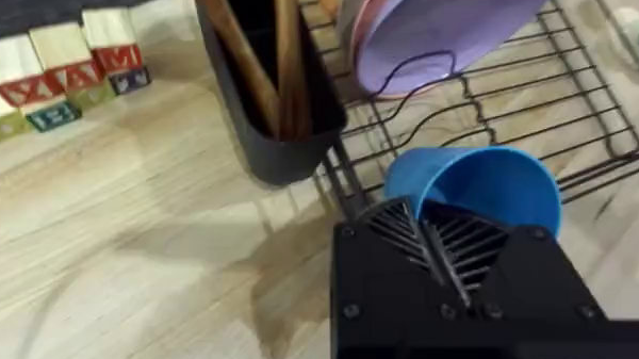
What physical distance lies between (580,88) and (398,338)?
0.48 metres

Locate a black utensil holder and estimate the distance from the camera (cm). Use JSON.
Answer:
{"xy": [285, 159], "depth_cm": 22.9}

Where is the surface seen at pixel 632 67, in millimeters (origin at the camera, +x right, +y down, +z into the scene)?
(401, -143, 497)

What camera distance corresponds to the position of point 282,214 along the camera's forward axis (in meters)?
0.32

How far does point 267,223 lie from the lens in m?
0.31

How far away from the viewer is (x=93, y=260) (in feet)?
0.90

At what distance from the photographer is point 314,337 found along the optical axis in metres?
0.29

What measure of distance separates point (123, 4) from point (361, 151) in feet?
0.81

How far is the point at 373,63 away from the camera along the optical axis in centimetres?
33.1

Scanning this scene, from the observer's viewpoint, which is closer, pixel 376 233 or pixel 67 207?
pixel 376 233

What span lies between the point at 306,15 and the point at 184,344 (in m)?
0.32

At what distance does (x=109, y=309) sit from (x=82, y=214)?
71 mm

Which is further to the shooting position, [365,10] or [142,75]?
[142,75]

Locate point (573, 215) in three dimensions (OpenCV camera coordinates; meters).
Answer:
(0.261, 0.037, 0.396)

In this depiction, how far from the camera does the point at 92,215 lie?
0.28 metres

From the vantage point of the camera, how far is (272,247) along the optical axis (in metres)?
0.31

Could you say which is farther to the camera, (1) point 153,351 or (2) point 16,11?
(2) point 16,11

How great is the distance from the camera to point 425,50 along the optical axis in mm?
355

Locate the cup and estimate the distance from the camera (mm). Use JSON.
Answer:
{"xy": [474, 185], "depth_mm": 218}
